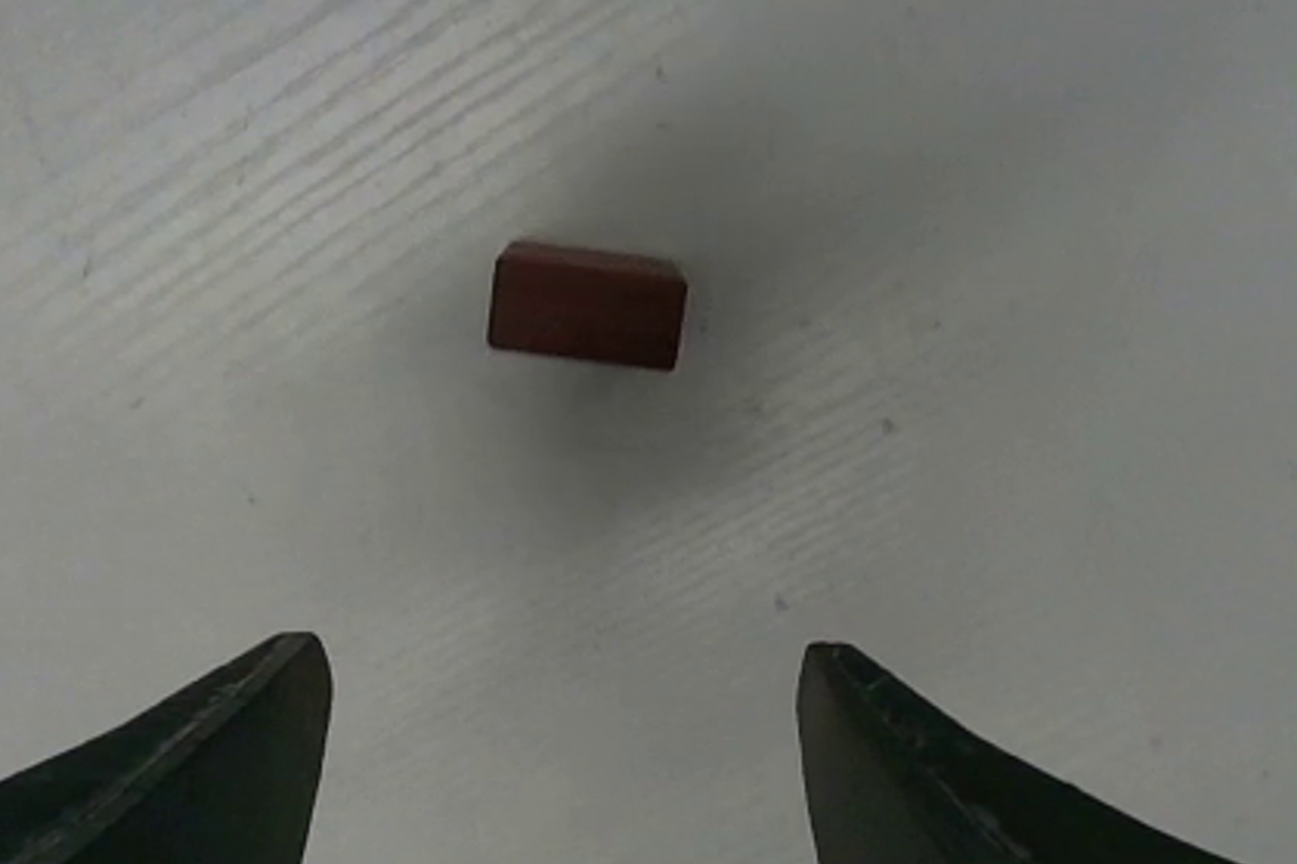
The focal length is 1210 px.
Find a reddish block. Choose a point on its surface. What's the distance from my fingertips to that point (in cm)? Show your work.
Where the fingertips would meet: pixel (561, 665), depth ≈ 14.9 cm
Reddish block: pixel (568, 305), depth ≈ 18.5 cm
Forward = object depth − fingertip depth = 18.5 − 14.9 = 3.6 cm
Right of the fingertips ≈ 0.0 cm
Down from the fingertips ≈ -5.1 cm
Distance = √(forward² + right² + down²) = √(3.6² + 0.0² + (-5.1)²) = 6.2 cm
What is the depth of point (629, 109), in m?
0.204
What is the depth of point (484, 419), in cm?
22.0
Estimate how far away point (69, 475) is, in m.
0.223
